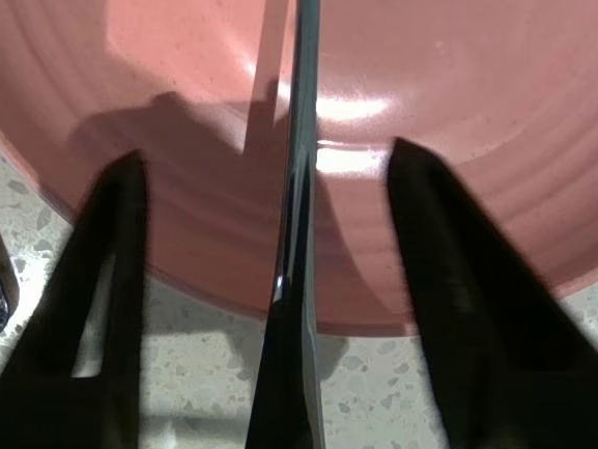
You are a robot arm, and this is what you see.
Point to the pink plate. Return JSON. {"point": [523, 33]}
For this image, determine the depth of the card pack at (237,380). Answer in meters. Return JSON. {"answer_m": null}
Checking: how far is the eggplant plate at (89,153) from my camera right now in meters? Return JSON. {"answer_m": null}
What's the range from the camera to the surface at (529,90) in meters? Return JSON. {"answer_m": 0.174}
